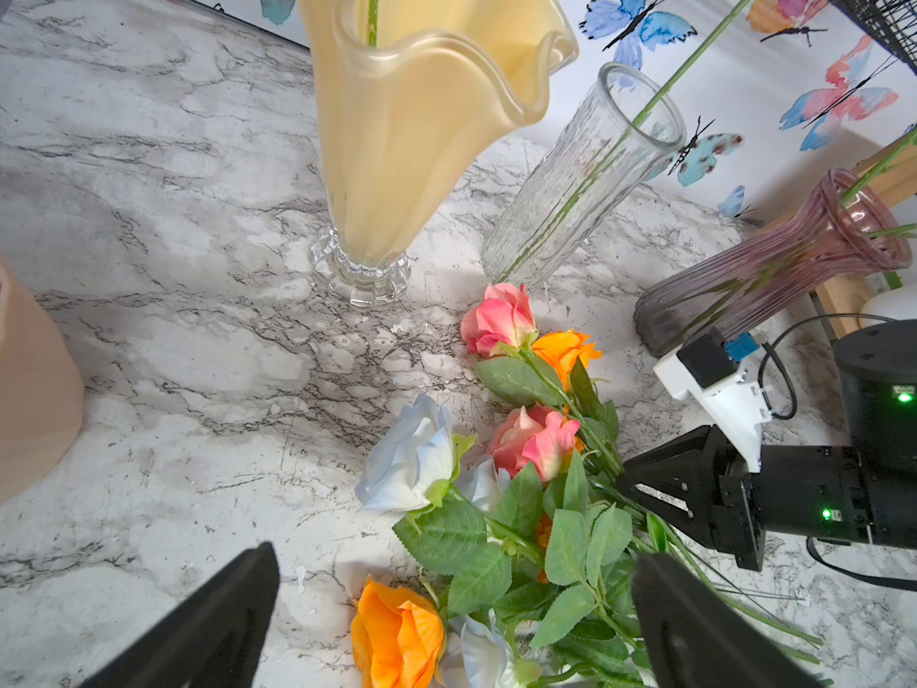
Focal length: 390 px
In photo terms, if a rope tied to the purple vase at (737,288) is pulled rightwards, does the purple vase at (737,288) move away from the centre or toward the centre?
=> Away from the centre
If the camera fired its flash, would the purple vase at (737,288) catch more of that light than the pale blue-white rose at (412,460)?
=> No
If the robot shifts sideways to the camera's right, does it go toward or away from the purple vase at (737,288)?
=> Toward
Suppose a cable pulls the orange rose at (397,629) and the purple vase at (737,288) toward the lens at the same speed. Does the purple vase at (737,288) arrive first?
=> No
